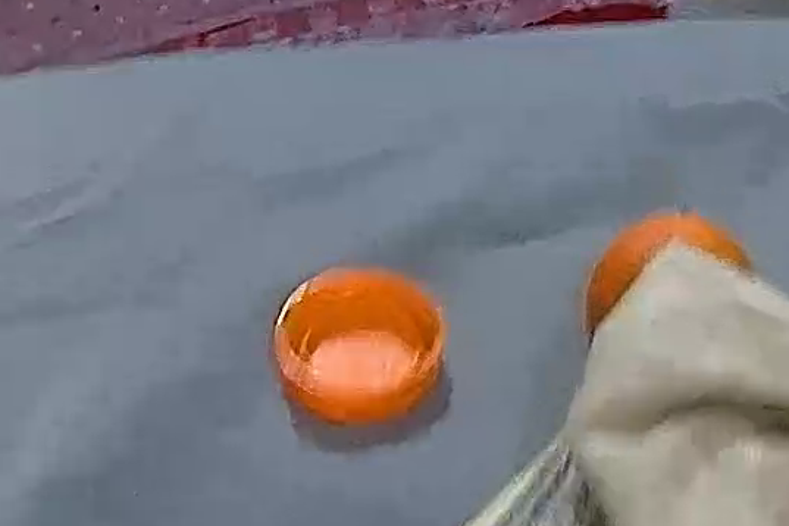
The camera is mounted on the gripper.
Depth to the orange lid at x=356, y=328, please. Maybe 23.1 cm.
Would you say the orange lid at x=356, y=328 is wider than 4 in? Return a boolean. false
